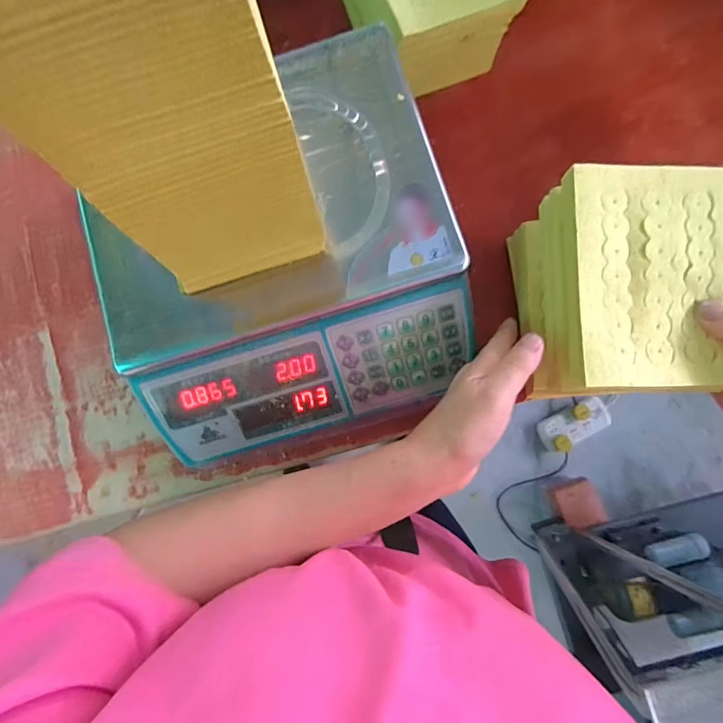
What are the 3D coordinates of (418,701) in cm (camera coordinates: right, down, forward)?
(2.3, 13.9, 16.7)

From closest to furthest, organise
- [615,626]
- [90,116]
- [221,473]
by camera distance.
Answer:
[90,116]
[221,473]
[615,626]

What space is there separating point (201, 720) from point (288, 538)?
11.5 cm

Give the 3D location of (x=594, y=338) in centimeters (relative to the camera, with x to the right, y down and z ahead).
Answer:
(16.3, -1.6, 28.6)

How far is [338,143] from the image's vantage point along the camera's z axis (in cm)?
32.9

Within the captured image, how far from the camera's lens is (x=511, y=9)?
375 mm

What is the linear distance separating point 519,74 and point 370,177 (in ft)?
0.824

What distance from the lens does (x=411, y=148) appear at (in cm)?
33.3

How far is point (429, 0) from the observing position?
0.367 m

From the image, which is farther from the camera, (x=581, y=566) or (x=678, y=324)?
(x=581, y=566)

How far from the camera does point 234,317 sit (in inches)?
13.35

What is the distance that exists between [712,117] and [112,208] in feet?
1.829

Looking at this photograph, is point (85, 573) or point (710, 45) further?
point (710, 45)

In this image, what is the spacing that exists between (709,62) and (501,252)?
11.60 inches

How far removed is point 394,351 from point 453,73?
0.301 m

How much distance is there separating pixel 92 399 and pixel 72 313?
98 millimetres

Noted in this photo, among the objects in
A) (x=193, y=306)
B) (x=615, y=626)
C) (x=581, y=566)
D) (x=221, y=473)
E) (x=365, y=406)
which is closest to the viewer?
(x=193, y=306)

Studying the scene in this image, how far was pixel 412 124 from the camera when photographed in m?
0.335

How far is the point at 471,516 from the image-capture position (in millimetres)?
1230

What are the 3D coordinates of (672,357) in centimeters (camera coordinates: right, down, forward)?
(22.2, -0.3, 29.3)

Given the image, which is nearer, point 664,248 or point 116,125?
point 116,125

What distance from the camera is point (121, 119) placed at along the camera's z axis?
186mm

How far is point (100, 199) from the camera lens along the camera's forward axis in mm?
221
